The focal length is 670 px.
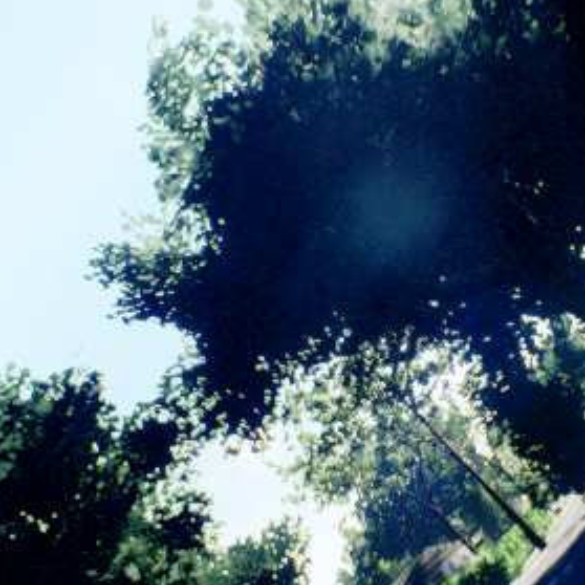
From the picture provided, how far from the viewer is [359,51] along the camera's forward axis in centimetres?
2876

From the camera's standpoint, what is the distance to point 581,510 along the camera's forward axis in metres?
48.2

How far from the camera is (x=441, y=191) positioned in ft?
77.4

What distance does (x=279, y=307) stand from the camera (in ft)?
104

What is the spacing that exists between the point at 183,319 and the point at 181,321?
2.99 metres

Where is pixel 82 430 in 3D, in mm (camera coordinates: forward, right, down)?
(31019, -8846, 6097)

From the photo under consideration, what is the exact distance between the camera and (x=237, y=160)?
1047 inches

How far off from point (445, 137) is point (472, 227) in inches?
497

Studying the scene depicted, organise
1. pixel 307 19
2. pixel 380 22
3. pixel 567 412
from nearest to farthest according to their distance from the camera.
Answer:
pixel 567 412
pixel 380 22
pixel 307 19

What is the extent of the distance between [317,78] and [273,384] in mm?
13648

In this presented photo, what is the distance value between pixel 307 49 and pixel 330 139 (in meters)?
5.35

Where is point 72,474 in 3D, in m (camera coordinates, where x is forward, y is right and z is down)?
(31.92, -9.57, 8.25)

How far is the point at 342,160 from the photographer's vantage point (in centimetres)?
2485

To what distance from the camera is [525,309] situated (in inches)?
1478

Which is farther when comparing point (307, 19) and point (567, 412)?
point (307, 19)

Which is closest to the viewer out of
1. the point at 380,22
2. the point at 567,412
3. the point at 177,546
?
the point at 567,412

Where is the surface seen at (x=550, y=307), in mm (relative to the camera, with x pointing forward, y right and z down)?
(39403, 16051, 887)

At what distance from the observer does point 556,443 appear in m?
22.9

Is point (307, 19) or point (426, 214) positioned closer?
point (426, 214)

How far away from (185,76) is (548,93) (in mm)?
17174

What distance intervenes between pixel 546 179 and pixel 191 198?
15728 millimetres

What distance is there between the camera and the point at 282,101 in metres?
25.0
